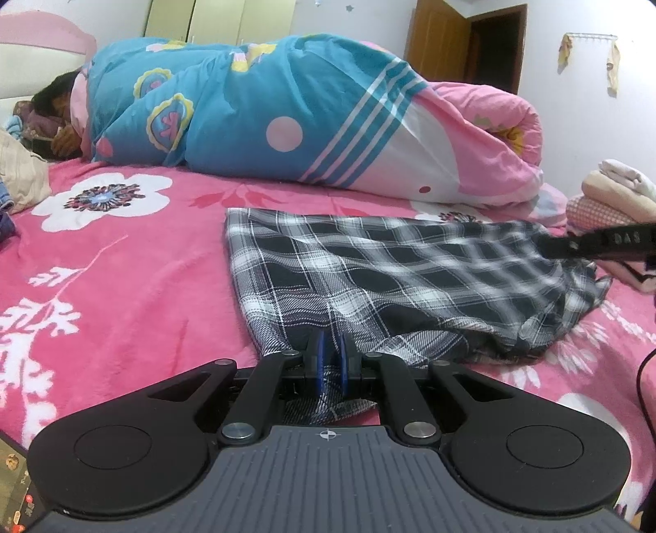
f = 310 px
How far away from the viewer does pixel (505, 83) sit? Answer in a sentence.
The depth is 177.6 cm.

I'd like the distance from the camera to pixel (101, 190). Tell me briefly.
Somewhere near 37.3 cm.

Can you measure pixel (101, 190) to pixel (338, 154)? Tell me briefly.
About 38.8 cm apart.

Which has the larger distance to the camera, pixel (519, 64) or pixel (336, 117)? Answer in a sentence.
Pixel (519, 64) is farther.

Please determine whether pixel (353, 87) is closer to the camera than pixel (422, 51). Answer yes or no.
yes

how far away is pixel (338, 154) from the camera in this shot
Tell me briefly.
Roughly 46.6 cm from the viewpoint.

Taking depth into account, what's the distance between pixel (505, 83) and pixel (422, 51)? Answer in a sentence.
It comes to 71.1 cm.

